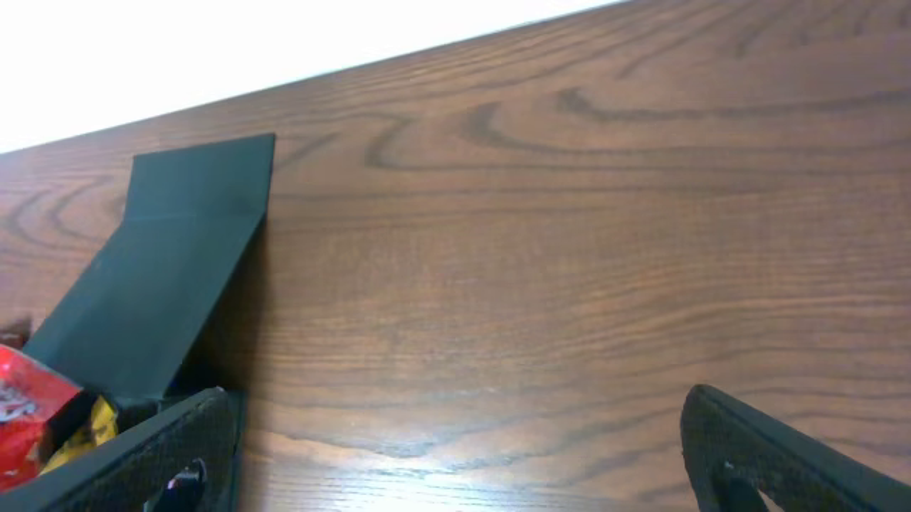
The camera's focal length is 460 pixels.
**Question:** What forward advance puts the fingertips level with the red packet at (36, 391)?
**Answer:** 18.5 cm

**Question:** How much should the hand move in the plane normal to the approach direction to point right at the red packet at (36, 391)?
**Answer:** left by 30.0 cm / down by 15.7 cm

